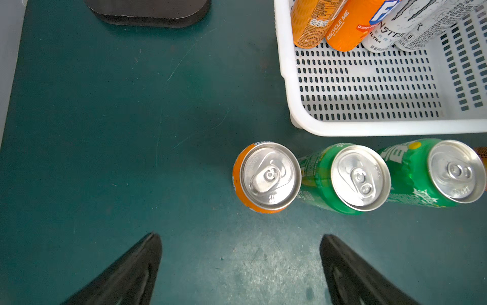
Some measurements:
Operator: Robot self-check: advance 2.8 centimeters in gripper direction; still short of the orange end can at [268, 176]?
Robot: Yep.
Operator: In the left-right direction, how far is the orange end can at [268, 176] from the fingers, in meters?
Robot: Right 0.023 meters.
